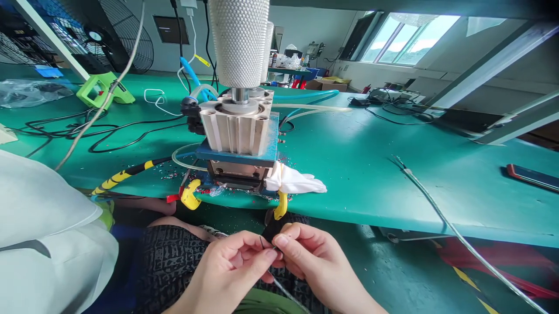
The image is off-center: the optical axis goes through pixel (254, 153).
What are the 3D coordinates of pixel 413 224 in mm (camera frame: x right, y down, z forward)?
(283, 168, 243)

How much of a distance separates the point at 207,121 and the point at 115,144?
43.9 cm

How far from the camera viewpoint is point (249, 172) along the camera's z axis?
0.184 m

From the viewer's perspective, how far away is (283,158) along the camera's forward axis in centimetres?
33.0

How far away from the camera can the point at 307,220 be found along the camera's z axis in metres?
0.463

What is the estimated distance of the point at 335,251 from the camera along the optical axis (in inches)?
6.66

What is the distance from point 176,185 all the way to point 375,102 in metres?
1.222

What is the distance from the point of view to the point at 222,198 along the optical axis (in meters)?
0.255

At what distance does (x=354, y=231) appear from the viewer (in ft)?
2.990

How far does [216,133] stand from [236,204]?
0.202 meters

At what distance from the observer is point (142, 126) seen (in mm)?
437

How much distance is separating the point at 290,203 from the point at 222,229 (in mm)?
840

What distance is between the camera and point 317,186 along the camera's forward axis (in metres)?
0.223

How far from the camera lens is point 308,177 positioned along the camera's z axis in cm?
29.9

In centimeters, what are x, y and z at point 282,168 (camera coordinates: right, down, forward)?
(4.3, 3.0, 21.5)

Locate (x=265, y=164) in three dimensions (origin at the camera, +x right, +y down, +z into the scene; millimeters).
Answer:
(11, 13, 135)

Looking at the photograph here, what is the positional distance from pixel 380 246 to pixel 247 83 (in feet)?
4.751
